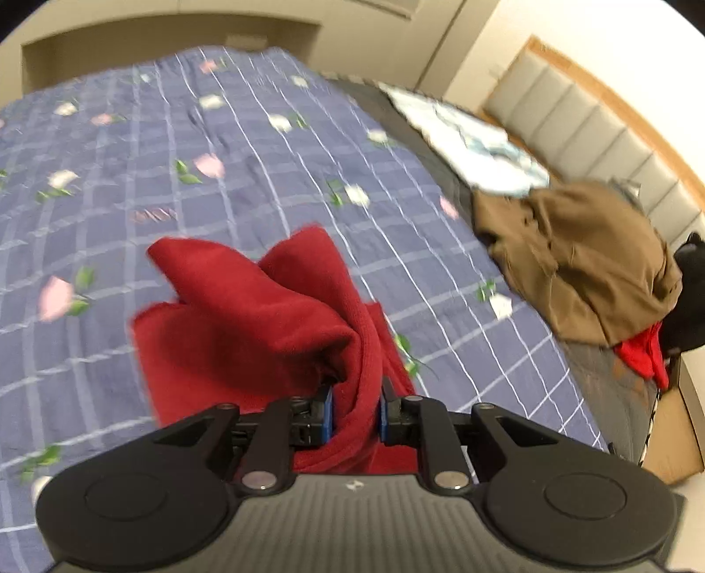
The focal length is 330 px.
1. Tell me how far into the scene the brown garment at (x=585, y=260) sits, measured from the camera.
The brown garment at (x=585, y=260) sits about 601 mm away.
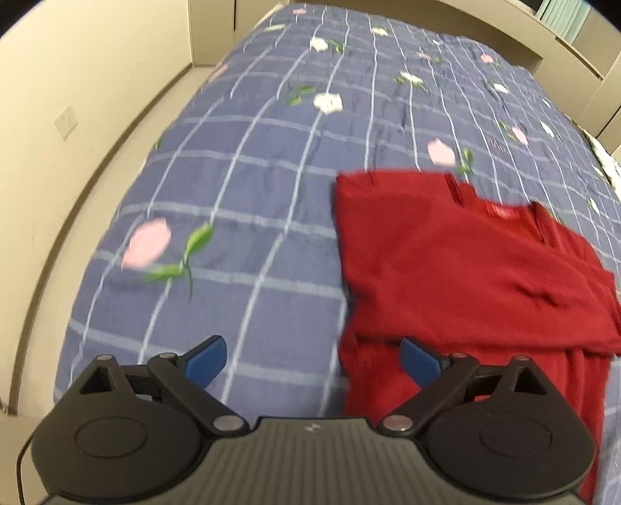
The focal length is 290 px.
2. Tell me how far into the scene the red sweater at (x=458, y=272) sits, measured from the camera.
The red sweater at (x=458, y=272) sits about 237 mm away.
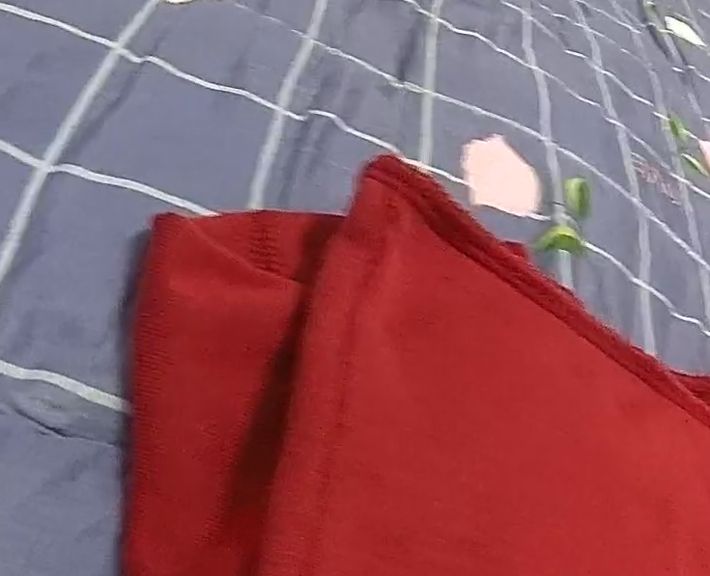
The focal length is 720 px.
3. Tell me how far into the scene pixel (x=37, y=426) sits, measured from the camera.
Pixel (x=37, y=426) sits about 163 mm away.
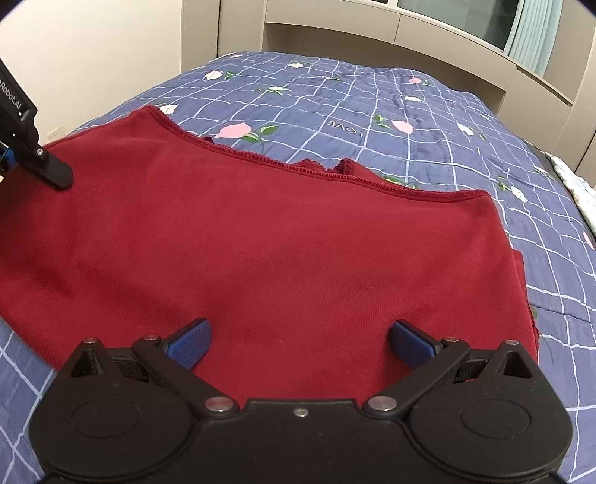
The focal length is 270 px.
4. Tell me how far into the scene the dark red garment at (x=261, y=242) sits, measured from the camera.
The dark red garment at (x=261, y=242) sits about 184 mm away.
